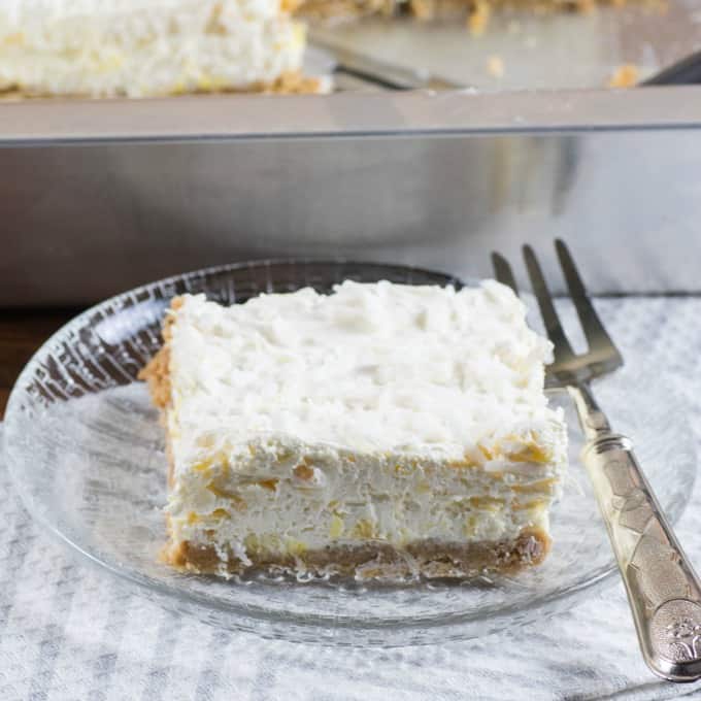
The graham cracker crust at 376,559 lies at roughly 37.9 cm from the camera.
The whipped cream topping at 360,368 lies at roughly 39.1 cm from the camera.
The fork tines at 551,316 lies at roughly 45.0 cm from the camera.
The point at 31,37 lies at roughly 55.3 cm from the camera.
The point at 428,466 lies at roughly 36.6 cm from the camera.
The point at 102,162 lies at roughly 45.8 cm from the camera.
